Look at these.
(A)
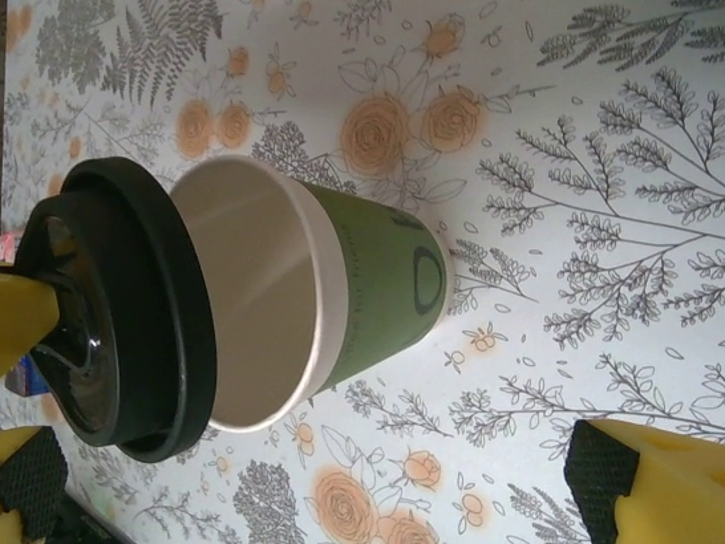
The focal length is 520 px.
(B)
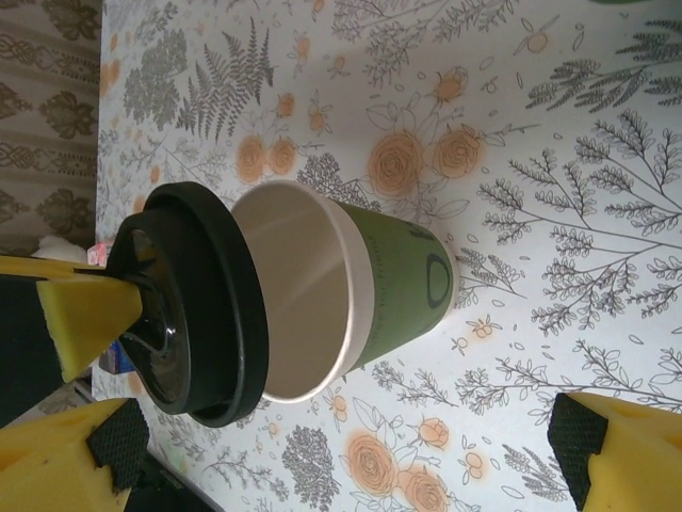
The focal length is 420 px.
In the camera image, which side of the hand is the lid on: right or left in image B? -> Left.
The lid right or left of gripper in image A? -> Left.
